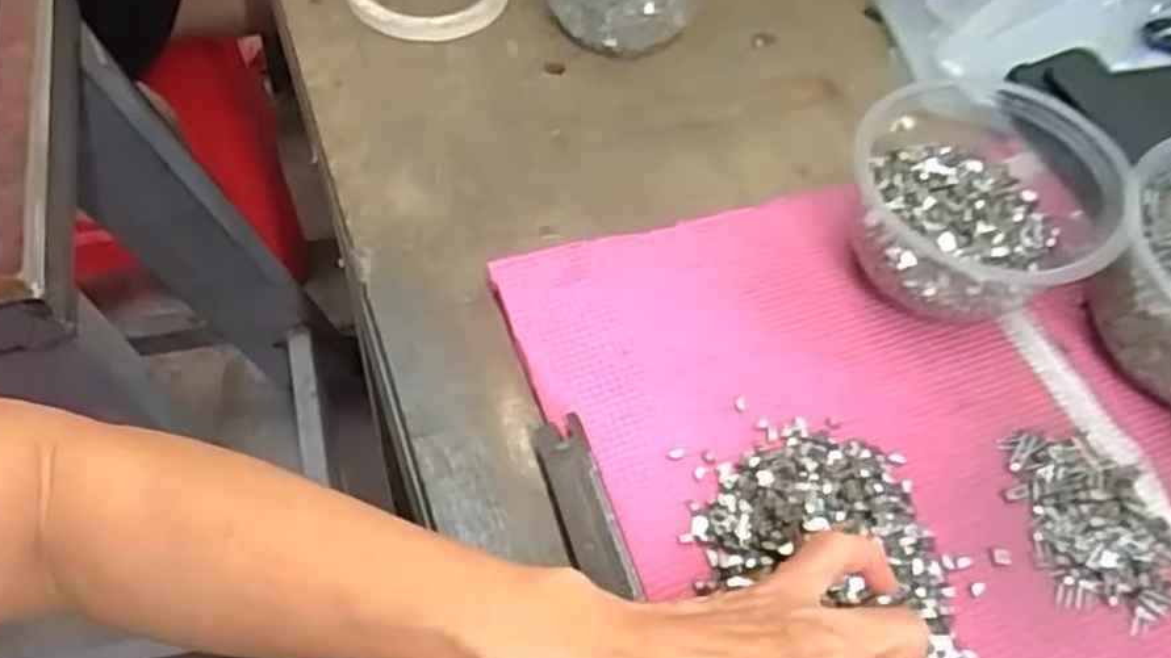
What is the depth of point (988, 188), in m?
0.370
